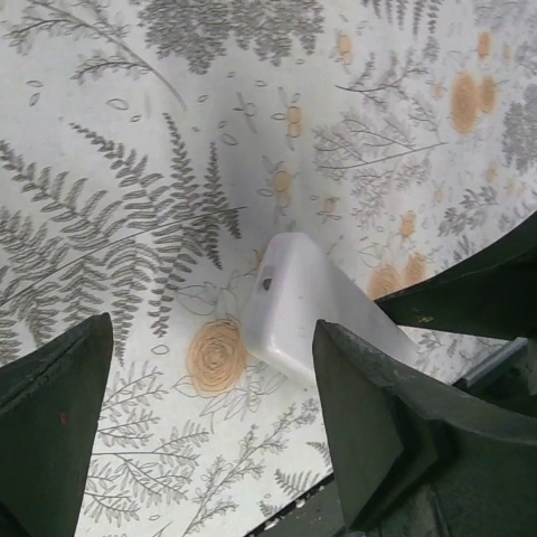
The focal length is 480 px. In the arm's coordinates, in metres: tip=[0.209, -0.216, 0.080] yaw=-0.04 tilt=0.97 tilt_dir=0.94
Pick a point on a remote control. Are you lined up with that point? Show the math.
Remote control: at (298, 307)
Spot straight below the gripper: (108, 302)
Gap right in the picture ≈ 0.050 m
Gap up in the picture ≈ 0.001 m
Picture right, in the arm's axes = (cos(yaw), sin(yaw)) = (cos(-0.04), sin(-0.04)) = (0.999, -0.040)
Picture up, in the arm's axes = (-sin(yaw), cos(yaw)) = (0.040, 0.999)
Move = gap right * picture right + gap up * picture up = 0.050 * (0.999, -0.040) + 0.001 * (0.040, 0.999) = (0.050, -0.001) m
Goal = tip + move = (0.209, -0.216) + (0.050, -0.001) = (0.259, -0.217) m
Distance to move = sqrt(0.050^2 + (-0.001)^2) = 0.050 m
Lined up (within 0.02 m)? 0.050 >= 0.02, so no
